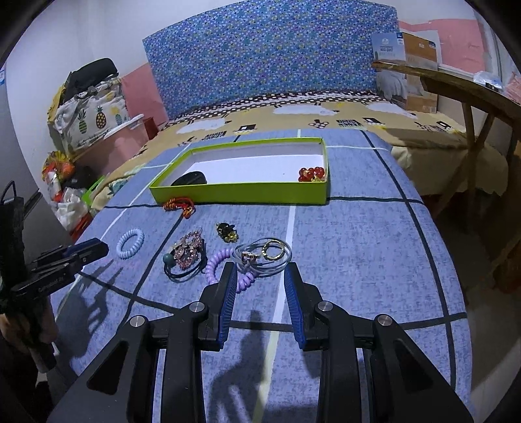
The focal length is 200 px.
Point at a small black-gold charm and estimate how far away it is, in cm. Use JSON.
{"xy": [226, 232], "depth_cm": 22.3}
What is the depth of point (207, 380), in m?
0.11
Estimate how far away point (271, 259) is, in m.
0.19
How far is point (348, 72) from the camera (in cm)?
104.6
